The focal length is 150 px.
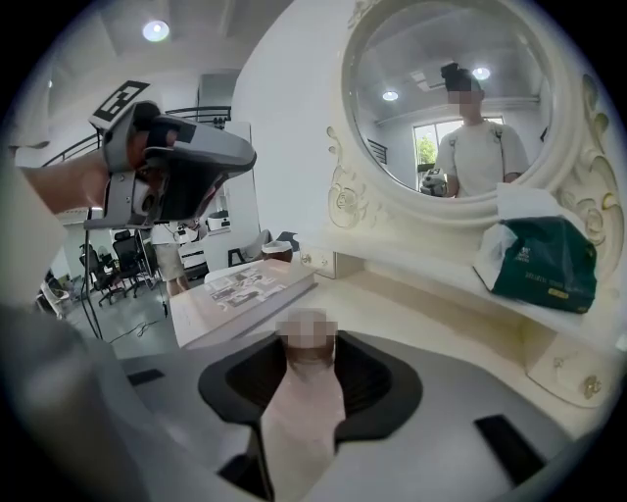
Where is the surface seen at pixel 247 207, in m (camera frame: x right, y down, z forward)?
(-0.676, -0.482, 1.387)

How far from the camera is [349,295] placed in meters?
0.287

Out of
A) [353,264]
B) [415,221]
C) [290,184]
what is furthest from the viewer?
[290,184]

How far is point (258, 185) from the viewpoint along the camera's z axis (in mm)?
1255

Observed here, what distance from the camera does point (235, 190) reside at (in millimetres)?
1289

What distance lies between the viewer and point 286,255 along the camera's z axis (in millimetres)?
439

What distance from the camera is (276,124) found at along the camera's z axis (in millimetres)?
692

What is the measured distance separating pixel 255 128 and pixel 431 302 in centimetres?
167.7

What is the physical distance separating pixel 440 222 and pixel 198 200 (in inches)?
13.90

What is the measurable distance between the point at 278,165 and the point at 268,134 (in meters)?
0.306

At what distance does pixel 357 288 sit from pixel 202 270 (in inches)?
98.37

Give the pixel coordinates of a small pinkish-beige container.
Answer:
(305, 412)

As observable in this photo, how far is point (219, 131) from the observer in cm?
9.4

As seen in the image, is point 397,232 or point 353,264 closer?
point 397,232

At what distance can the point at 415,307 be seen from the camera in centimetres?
22.6

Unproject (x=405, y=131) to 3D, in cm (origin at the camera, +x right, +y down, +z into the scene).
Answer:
(20.0, -27.2, 24.0)

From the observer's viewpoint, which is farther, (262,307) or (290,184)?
(290,184)

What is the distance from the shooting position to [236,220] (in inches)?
53.68
